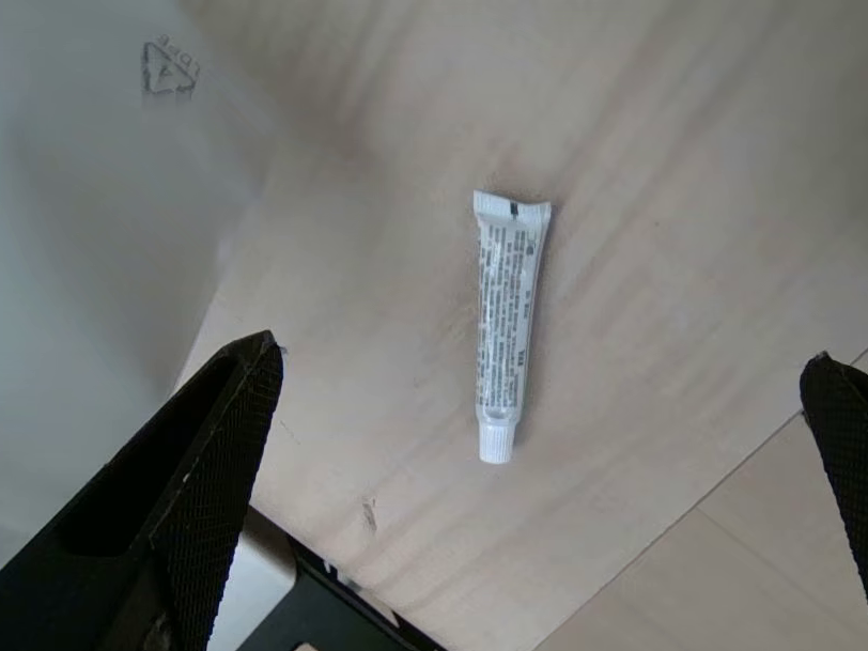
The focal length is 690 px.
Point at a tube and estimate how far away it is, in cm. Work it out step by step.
Position in the image: (505, 320)
Opposite edges: (512, 199), (512, 450)
Size in the image = 450 - 199 = 251 px
Physical size ≈ 6.9 cm
Distance from the camera = focal length · physical size / size in the image = 690 · 6.9 / 251 = 19.0 cm
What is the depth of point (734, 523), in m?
1.046
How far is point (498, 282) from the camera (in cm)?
18.0
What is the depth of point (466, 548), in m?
0.212
